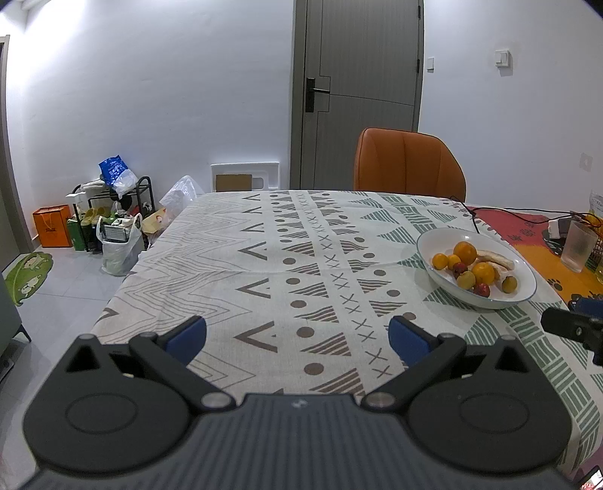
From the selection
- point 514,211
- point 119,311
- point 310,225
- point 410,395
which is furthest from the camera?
point 514,211

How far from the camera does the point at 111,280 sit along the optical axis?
149.4 cm

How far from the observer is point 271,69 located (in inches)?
58.55

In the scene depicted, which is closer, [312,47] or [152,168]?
[312,47]

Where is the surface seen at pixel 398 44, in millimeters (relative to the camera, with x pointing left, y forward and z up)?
(-678, 1427, 1404)

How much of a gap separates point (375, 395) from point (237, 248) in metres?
0.381

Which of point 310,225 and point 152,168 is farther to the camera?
point 152,168

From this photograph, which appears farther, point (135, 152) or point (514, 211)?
point (135, 152)

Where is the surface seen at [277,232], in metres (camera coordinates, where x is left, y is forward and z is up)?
(0.036, 0.474, 0.032)

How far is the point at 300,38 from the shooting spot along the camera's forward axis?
1.395 metres

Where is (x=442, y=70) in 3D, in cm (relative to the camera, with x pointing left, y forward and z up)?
(-88.5, 129.4, 112.0)

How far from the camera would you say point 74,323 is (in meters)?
1.138

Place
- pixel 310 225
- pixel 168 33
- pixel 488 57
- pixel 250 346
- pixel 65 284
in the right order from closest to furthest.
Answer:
1. pixel 250 346
2. pixel 310 225
3. pixel 488 57
4. pixel 168 33
5. pixel 65 284

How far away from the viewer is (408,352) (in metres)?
0.110

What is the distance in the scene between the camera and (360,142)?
0.867 m

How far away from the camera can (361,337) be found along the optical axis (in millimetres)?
279

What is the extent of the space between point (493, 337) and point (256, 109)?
1760mm

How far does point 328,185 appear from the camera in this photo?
1899mm

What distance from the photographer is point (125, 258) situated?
4.965 ft

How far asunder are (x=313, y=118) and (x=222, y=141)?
0.610m

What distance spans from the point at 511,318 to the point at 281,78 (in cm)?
175.4

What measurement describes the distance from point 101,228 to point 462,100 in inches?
90.35

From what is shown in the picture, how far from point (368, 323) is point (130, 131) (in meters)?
2.000
